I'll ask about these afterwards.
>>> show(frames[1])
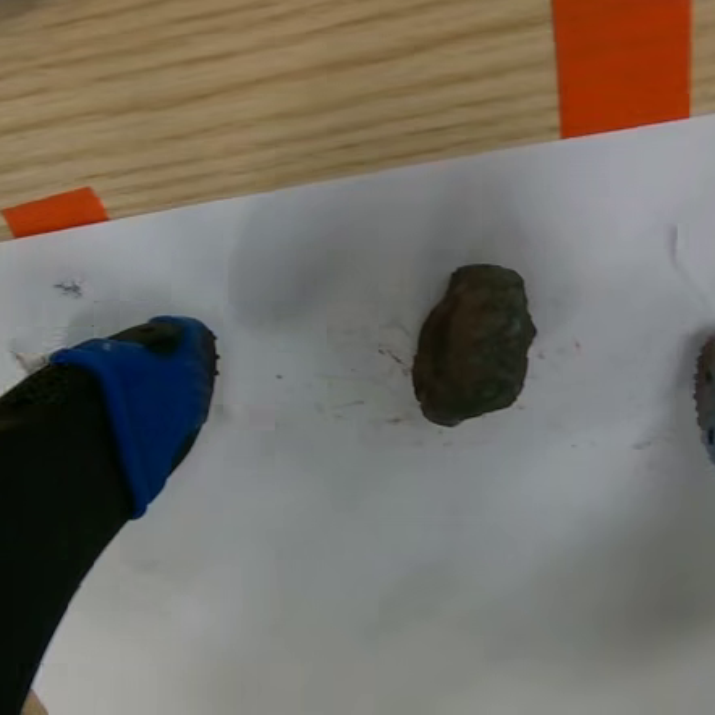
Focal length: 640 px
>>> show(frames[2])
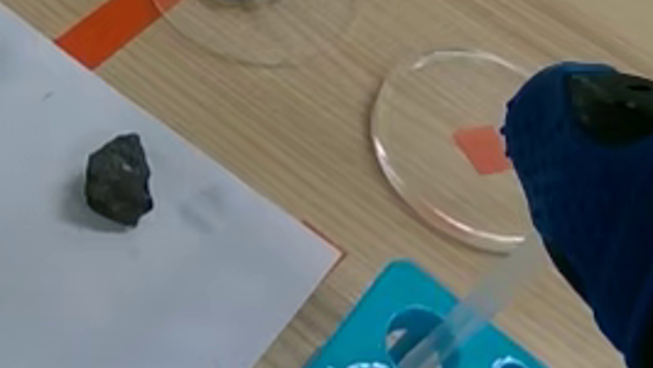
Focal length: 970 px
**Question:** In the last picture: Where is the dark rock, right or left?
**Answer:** Left.

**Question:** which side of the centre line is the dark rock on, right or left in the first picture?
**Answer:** Right.

